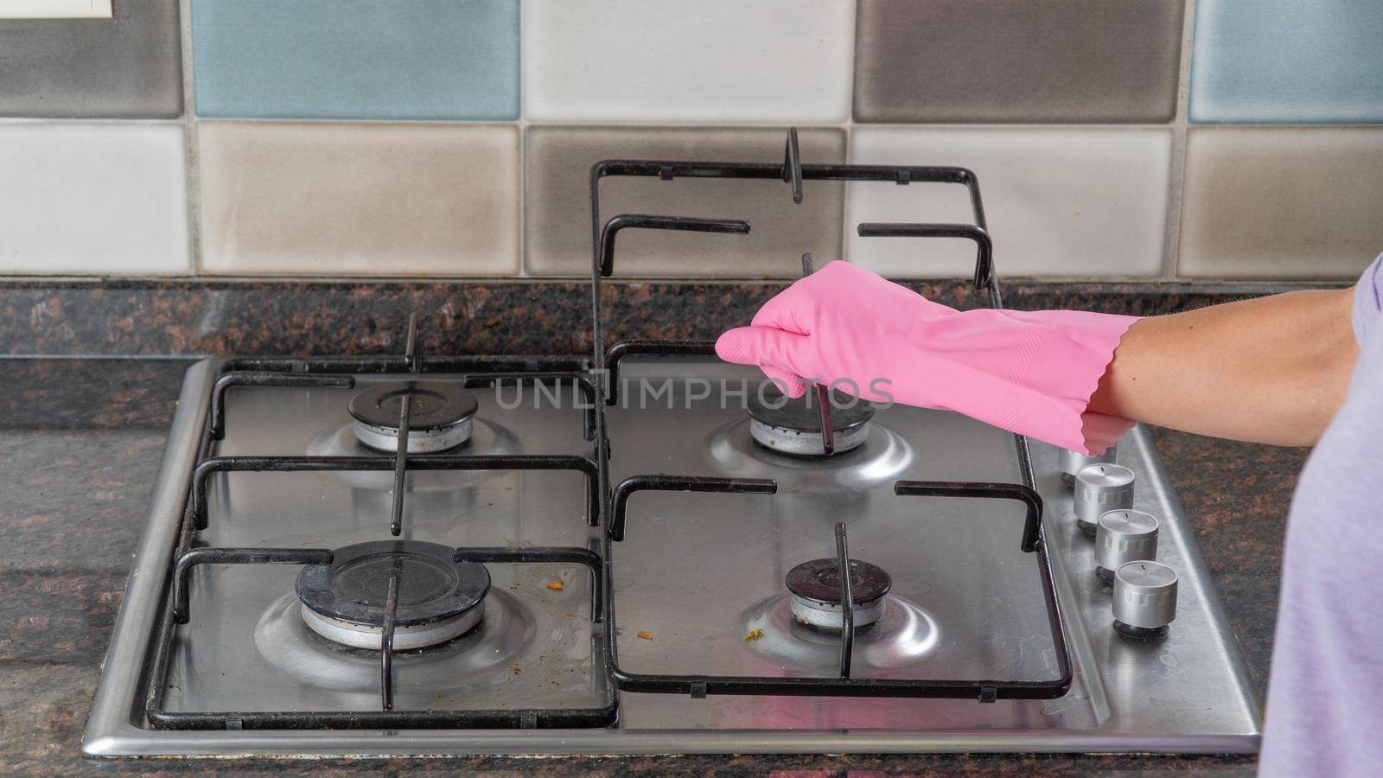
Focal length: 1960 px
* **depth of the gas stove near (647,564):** 42.6in
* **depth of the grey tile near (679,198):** 51.0in
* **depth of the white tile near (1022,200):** 51.4in
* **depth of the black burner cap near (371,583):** 39.6in
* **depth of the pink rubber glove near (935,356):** 41.2in
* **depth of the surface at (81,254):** 50.6in
